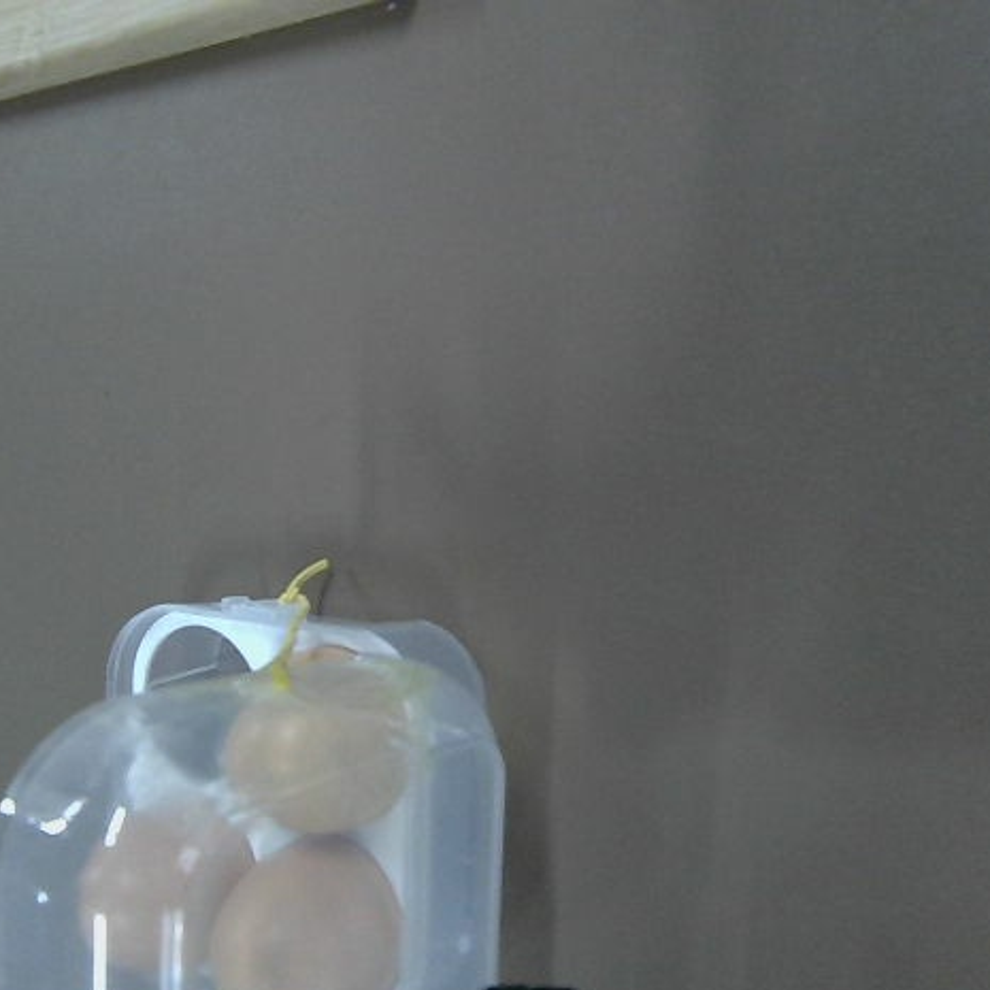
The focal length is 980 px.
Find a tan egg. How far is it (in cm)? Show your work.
Pixel: (307, 927)
Endpoints: (216, 929), (401, 929)
Apparent size = 401 - 216 = 185 px
Actual size ~ 4.3 cm
Depth = focal length * actual size / apparent size = 980 * 4.3 / 185 = 22.8 cm
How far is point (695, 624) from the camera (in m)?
0.228
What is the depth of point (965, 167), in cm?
19.8
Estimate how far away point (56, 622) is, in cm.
34.9
